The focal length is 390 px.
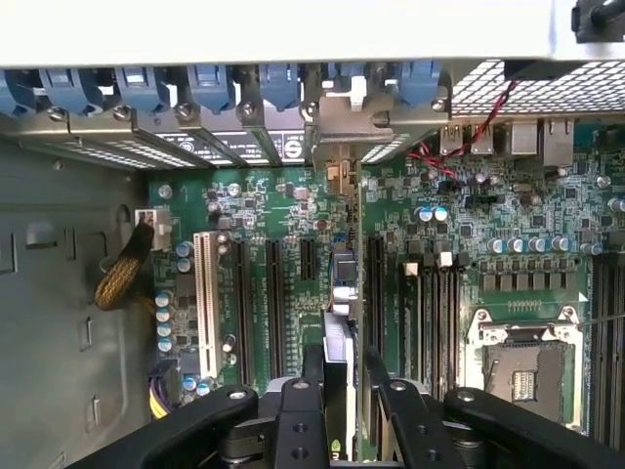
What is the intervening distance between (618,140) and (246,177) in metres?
0.227

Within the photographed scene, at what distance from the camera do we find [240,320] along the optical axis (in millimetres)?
235

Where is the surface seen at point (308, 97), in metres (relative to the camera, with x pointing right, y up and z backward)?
(-0.001, 0.045, -0.122)

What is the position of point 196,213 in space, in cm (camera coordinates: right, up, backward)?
(-7.0, 1.6, -23.4)

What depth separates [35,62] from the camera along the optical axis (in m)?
0.079

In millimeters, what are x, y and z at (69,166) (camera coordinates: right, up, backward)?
(-106, 32, -167)

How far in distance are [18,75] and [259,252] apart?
0.483 ft

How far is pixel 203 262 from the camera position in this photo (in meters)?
0.223

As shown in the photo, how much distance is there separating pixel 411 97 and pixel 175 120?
75 millimetres

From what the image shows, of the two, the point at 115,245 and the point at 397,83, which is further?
the point at 115,245

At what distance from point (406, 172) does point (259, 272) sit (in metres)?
0.109

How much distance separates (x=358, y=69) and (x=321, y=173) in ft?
0.384

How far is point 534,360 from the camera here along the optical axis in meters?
0.241

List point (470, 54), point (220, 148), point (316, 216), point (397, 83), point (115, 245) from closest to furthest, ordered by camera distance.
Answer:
point (470, 54), point (397, 83), point (220, 148), point (115, 245), point (316, 216)

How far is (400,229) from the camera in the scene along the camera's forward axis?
0.236 meters

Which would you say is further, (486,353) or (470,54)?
(486,353)

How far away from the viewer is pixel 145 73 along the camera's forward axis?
0.353 ft

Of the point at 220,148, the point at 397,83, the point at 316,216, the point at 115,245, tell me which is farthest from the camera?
the point at 316,216

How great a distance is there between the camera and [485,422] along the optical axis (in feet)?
0.299

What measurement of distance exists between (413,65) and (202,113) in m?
0.066

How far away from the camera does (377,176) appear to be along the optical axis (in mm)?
234

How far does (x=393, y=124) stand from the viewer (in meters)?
0.125

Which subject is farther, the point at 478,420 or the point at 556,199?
the point at 556,199
